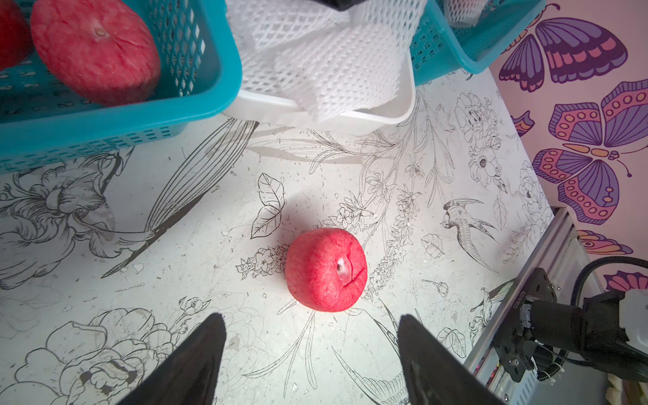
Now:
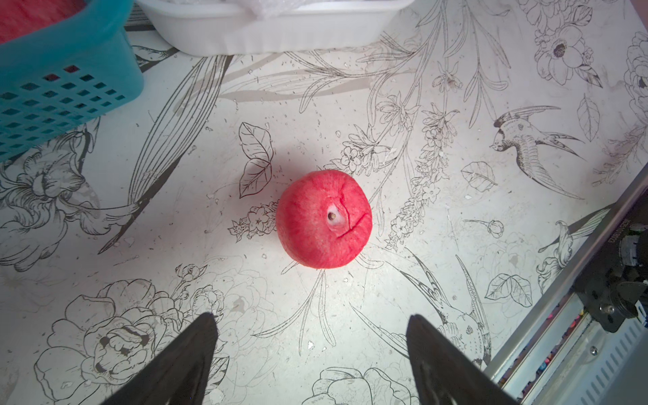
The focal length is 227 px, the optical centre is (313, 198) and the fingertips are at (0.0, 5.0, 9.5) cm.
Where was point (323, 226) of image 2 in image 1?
[335, 276]
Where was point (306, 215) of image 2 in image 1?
[325, 265]
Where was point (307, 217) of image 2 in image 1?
[326, 266]
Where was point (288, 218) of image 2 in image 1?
[308, 266]
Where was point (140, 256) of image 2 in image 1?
[145, 284]
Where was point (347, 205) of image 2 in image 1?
[351, 260]
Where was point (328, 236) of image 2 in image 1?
[338, 284]
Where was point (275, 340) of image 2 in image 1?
[263, 381]
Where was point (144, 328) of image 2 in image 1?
[133, 363]
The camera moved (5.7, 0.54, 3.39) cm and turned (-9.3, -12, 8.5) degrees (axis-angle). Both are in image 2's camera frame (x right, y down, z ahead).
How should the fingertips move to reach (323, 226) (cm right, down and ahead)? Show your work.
Same point in image 1: (335, 276)
Lens distortion: small
Corrected for the turn = (335, 276) rotated by (9.3, 12, -8.5) degrees = (392, 232)
Parallax in x = 392 − 323 = 69 px
Pixels from centre = 392 − 313 = 79 px
Depth = (focal length × move right − pixels from centre × move ahead) / parallax = (227 × 5.7 − 79 × 3.39) / 69 = (1293.9 − 267.81) / 69 = 1026.09 / 69 = 14.9 cm
Right of the camera = (x − centre x) × depth / focal length = (323 − 313) × 14.9 / 227 = 0.7 cm
Down from the camera = (y − centre y) × depth / focal length = (226 − 198) × 14.9 / 227 = 1.8 cm
Offset = (right, down, depth) − fingertips = (0.7, 1.8, 14.9) − (0.0, 5.0, 9.5) = (0.7, -3.2, 5.4) cm
Would closing now pinch that exact spot? no
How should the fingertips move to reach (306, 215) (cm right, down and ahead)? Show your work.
Same point in image 1: (325, 265)
Lens distortion: small
Corrected for the turn = (325, 265) rotated by (9.3, 12, -8.5) degrees = (380, 222)
Parallax in x = 380 − 306 = 74 px
Pixels from centre = 380 − 313 = 67 px
Depth = (focal length × move right − pixels from centre × move ahead) / parallax = (227 × 5.7 − 67 × 3.39) / 74 = (1293.9 − 227.13) / 74 = 1066.77 / 74 = 14.4 cm
Right of the camera = (x − centre x) × depth / focal length = (306 − 313) × 14.4 / 227 = -0.4 cm
Down from the camera = (y − centre y) × depth / focal length = (215 − 198) × 14.4 / 227 = 1.1 cm
Offset = (right, down, depth) − fingertips = (-0.4, 1.1, 14.4) − (0.0, 5.0, 9.5) = (-0.4, -3.9, 4.9) cm
Would closing now pinch that exact spot? no
